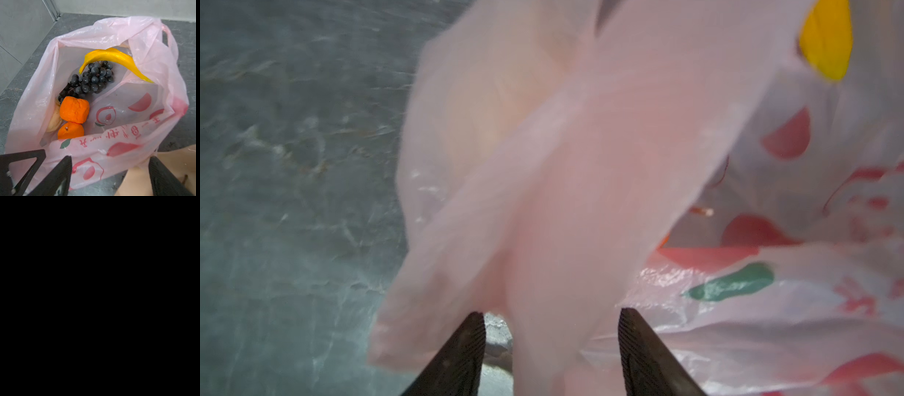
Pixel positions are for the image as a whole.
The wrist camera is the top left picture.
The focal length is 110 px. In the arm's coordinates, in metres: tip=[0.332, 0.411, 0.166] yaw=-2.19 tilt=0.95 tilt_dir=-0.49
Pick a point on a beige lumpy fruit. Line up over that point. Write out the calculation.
Beige lumpy fruit: at (54, 120)
Spot straight below the gripper: (122, 158)
Gap right in the image ≈ -0.143 m
Gap up in the image ≈ 0.071 m
Image right, in the arm's axes = (cos(yaw), sin(yaw)) = (cos(-2.19), sin(-2.19)) = (-0.580, -0.814)
Image up, in the arm's axes = (-sin(yaw), cos(yaw)) = (0.814, -0.580)
Move = gap right × image right + gap up × image up = -0.143 × (-0.580, -0.814) + 0.071 × (0.814, -0.580) = (0.141, 0.075) m
New position = tip + move = (0.332, 0.411) + (0.141, 0.075) = (0.473, 0.486) m
Length of the move = √(0.141² + 0.075²) = 0.160 m
Already lined up (within 0.02 m)? 0.160 ≥ 0.02, so no
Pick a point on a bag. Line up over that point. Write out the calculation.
Bag: at (113, 33)
Spot straight below the gripper: (122, 158)
Gap right in the image ≈ 0.005 m (measured in the arm's xy plane; from this camera angle, the point appears left of the landing spot)
Gap up in the image ≈ 0.181 m
Image right, in the arm's axes = (cos(yaw), sin(yaw)) = (cos(-2.19), sin(-2.19)) = (-0.580, -0.814)
Image up, in the arm's axes = (-sin(yaw), cos(yaw)) = (0.814, -0.580)
Move = gap right × image right + gap up × image up = 0.005 × (-0.580, -0.814) + 0.181 × (0.814, -0.580) = (0.144, -0.109) m
New position = tip + move = (0.332, 0.411) + (0.144, -0.109) = (0.476, 0.302) m
Length of the move = √(0.144² + (-0.109)²) = 0.181 m
Already lined up (within 0.02 m)? 0.181 ≥ 0.02, so no
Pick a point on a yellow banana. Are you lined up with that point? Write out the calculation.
Yellow banana: at (113, 56)
Spot straight below the gripper: (122, 158)
Gap right in the image ≈ -0.003 m
Gap up in the image ≈ 0.188 m
Image right, in the arm's axes = (cos(yaw), sin(yaw)) = (cos(-2.19), sin(-2.19)) = (-0.580, -0.814)
Image up, in the arm's axes = (-sin(yaw), cos(yaw)) = (0.814, -0.580)
Move = gap right × image right + gap up × image up = -0.003 × (-0.580, -0.814) + 0.188 × (0.814, -0.580) = (0.155, -0.107) m
New position = tip + move = (0.332, 0.411) + (0.155, -0.107) = (0.487, 0.304) m
Length of the move = √(0.155² + (-0.107)²) = 0.188 m
Lined up (within 0.02 m)? 0.188 ≥ 0.02, so no
